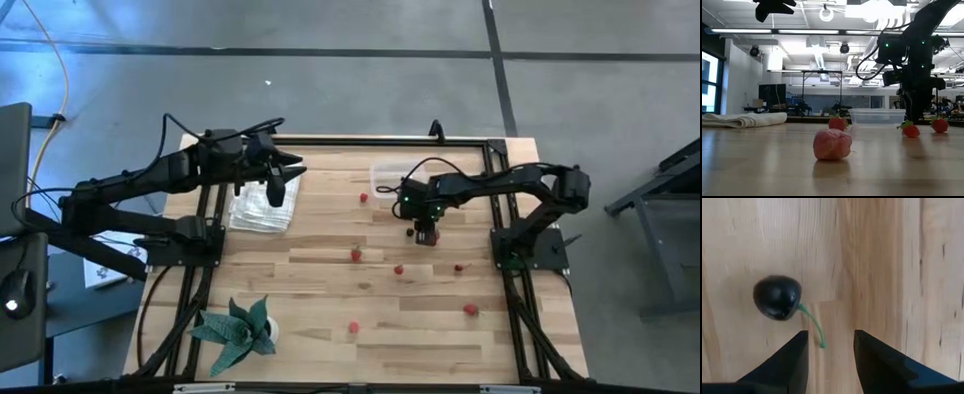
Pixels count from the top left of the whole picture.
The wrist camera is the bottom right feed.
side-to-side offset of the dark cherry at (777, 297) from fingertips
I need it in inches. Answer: Just about 1.1in left.
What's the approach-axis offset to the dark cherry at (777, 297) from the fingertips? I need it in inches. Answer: 0.3in more.
